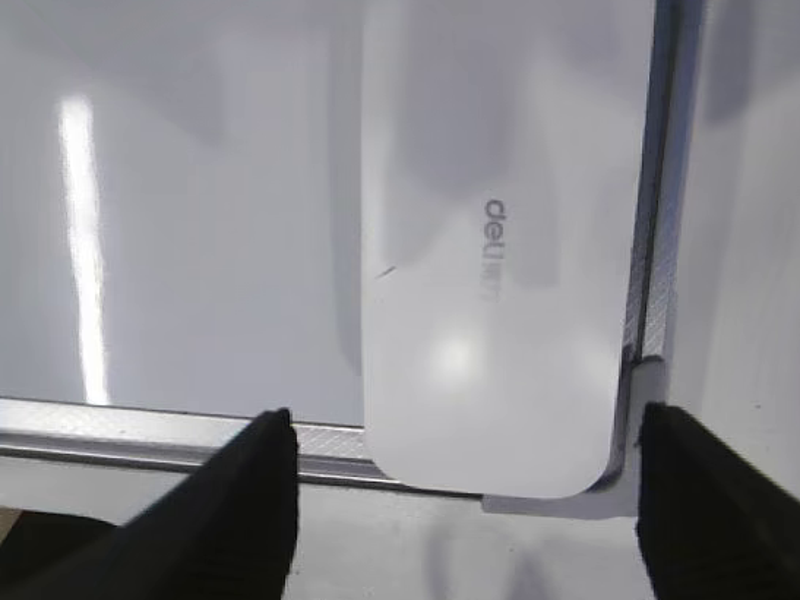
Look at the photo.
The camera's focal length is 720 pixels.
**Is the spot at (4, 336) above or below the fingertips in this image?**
above

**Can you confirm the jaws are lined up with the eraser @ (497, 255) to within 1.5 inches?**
yep

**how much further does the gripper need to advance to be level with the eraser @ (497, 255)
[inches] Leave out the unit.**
2.0

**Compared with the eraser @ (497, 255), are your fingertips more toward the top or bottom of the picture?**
bottom

